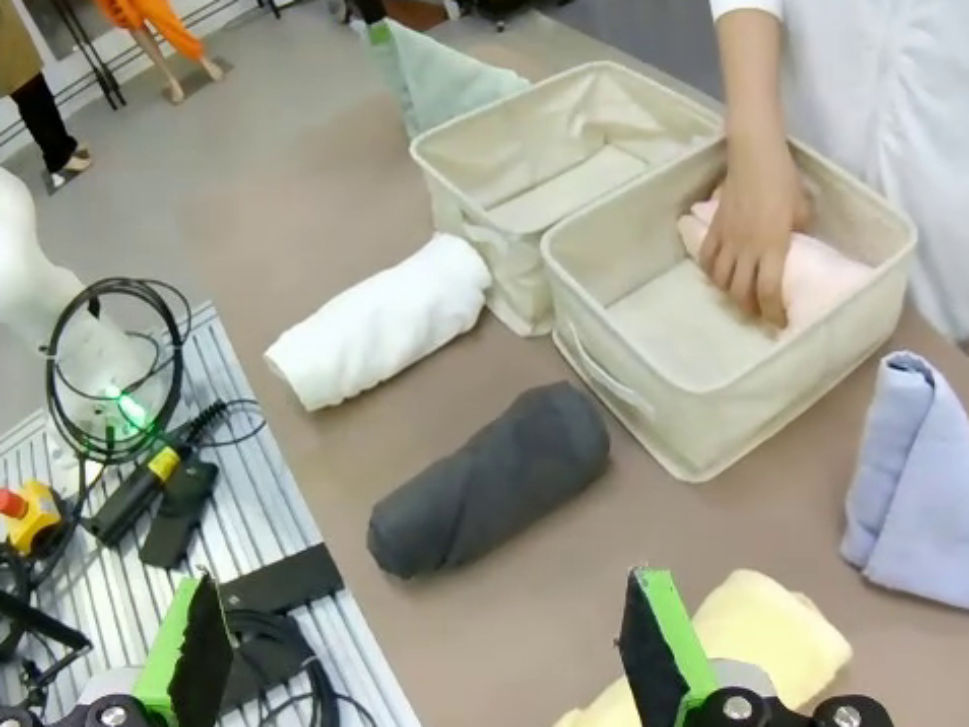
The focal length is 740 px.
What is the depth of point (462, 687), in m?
0.543
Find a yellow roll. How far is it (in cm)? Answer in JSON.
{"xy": [772, 638], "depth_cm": 43.7}
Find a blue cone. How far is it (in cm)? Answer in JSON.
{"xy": [929, 480], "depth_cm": 41.1}
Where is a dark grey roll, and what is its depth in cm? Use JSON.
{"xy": [492, 480], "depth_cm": 56.6}
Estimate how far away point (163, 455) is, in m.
0.935
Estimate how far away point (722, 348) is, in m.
0.662
